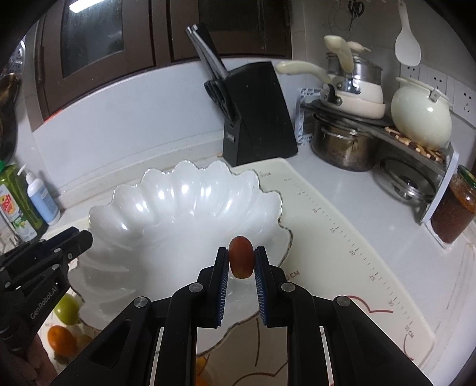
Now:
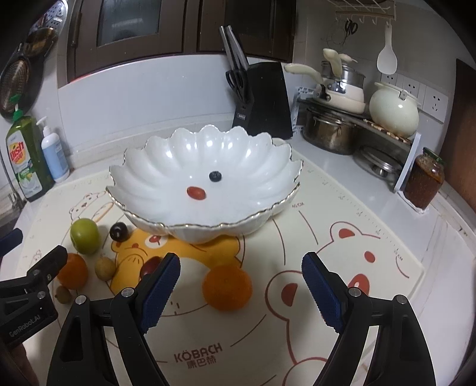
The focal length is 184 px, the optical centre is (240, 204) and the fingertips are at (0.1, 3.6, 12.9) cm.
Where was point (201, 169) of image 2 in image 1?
[179, 222]
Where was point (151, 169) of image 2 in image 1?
[121, 228]
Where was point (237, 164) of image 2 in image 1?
[218, 215]
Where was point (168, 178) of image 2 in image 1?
[142, 237]
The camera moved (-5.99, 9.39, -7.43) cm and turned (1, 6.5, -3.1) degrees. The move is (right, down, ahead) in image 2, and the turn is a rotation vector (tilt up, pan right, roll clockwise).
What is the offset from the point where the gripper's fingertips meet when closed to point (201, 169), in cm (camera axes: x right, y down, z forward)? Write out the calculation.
Same point in image 1: (179, 222)
Lens distortion: small
With the camera's turn undone = (179, 222) rotated by (-1, -6.5, 3.1) degrees = (154, 222)
Disparity in y = 222 - 169 = 53 px
Pixels from centre = 222 - 204 = 18 px
Depth = (focal length * move down - pixels from centre * move ahead) / disparity = (184 * 9.39 - 18 * (-7.43)) / 53 = (1727.76 - (-133.74)) / 53 = 1861.5 / 53 = 35.1 cm
Right of the camera ≈ -7.7 cm
Down from the camera ≈ -6.9 cm
Offset = (right, down, depth) - fingertips = (-7.7, -6.9, 35.1) - (0.1, 3.6, 12.9) = (-7.8, -10.5, 22.2) cm
Would the fingertips close on that exact spot? no
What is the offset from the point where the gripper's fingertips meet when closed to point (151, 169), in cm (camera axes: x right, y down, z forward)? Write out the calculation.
Same point in image 1: (121, 228)
Lens distortion: too large to triangulate
Depth ≈ 30.3 cm
Right of the camera ≈ -16.3 cm
Down from the camera ≈ -6.4 cm
Offset = (right, down, depth) - fingertips = (-16.3, -6.4, 30.3) - (0.1, 3.6, 12.9) = (-16.4, -10.0, 17.4) cm
Would the fingertips close on that exact spot? no
